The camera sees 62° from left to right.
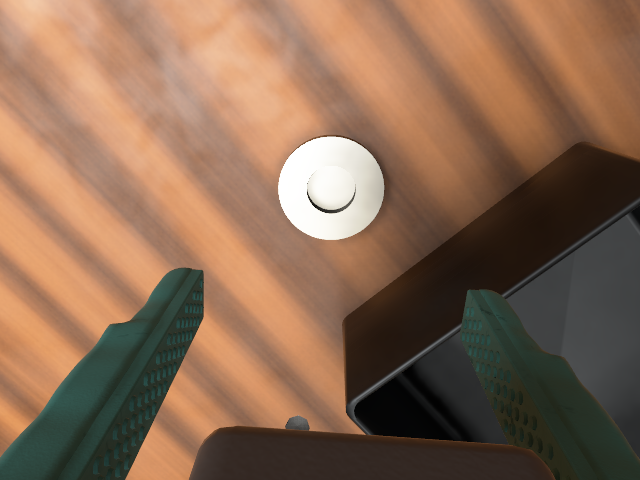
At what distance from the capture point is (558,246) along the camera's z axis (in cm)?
23.2

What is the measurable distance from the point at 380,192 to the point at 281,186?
5.6 centimetres

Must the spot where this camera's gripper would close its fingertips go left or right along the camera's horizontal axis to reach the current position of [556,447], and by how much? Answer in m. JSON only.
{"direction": "right", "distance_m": 0.040}

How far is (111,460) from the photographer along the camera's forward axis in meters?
0.09

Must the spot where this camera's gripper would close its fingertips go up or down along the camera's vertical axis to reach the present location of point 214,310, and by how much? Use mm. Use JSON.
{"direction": "down", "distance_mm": 25}

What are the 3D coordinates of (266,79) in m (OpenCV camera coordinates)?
(-0.029, -0.088, 0.293)

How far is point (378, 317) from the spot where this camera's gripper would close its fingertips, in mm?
139

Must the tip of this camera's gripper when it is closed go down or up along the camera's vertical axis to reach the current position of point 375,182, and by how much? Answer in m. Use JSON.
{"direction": "up", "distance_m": 0.052}

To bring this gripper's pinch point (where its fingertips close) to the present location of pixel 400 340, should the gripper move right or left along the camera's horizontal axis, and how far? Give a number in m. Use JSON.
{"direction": "right", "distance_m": 0.035}

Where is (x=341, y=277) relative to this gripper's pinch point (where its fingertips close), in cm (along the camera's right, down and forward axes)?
(0.9, 0.3, 16.3)

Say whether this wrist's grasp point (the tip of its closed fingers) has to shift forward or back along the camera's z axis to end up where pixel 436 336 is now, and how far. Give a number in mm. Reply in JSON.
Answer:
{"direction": "forward", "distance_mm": 77}

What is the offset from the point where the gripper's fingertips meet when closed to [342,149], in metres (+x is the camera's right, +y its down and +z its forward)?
(0.008, -0.070, 0.129)

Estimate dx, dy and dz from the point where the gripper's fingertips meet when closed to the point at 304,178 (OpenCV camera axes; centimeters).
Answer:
(-1.3, -5.5, 13.5)

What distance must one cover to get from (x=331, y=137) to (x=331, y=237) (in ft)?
0.19

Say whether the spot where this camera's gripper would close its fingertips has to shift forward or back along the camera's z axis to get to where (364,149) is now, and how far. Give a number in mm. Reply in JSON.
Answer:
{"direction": "forward", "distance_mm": 129}

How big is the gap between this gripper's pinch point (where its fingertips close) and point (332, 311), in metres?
0.17

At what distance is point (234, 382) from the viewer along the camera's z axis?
357 mm

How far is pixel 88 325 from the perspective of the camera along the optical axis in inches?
13.57

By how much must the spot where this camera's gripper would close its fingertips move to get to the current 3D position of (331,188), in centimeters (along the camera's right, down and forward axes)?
(0.2, -5.0, 14.5)

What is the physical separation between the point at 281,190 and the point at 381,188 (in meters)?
0.06
